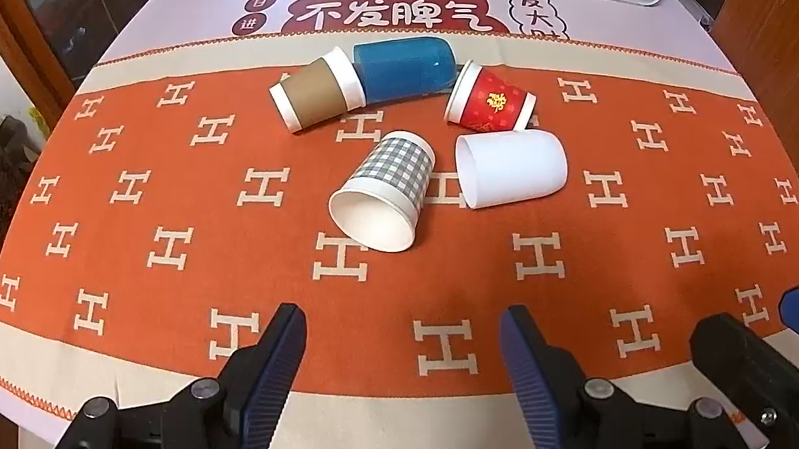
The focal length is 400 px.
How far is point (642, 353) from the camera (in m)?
0.300
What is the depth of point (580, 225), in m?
0.370
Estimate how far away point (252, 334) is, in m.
0.313
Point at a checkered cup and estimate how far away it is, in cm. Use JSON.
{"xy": [386, 195], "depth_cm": 30.5}
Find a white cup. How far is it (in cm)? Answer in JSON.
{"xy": [512, 169], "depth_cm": 34.2}
